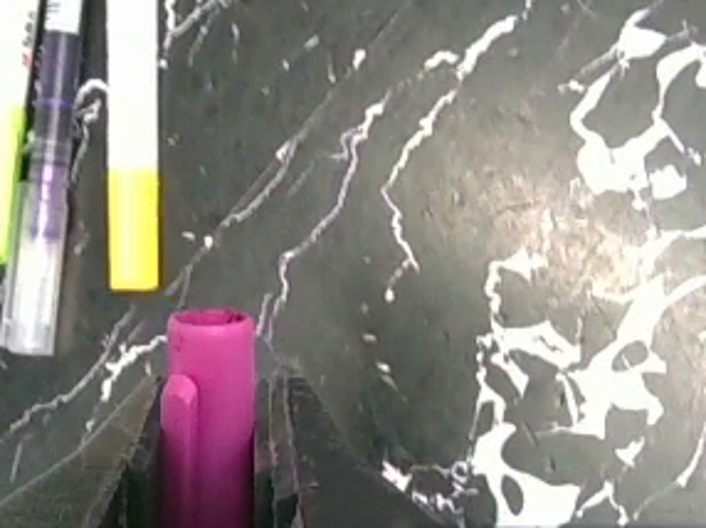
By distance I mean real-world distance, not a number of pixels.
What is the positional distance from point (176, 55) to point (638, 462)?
151 millimetres

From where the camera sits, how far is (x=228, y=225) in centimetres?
24.5

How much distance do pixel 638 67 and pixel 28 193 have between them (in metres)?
0.152

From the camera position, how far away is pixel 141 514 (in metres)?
0.087

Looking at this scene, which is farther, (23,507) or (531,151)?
(531,151)

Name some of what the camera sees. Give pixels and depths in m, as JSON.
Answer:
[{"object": "separate magenta cap", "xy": [208, 462], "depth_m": 0.127}]

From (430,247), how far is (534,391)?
0.138 feet

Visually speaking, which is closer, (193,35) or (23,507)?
(23,507)

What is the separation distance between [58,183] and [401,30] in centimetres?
9.4

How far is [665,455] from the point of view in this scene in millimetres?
232

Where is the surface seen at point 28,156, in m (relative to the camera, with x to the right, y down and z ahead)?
(-0.086, -0.028, 0.251)

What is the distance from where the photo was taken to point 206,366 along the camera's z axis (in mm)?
129

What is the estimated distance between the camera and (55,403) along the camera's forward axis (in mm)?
249

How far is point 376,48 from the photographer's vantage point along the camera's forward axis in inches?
9.55

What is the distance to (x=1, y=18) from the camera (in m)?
0.245

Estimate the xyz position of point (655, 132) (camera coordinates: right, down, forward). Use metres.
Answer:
(0.070, -0.031, 0.234)

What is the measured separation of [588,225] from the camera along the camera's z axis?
0.772ft
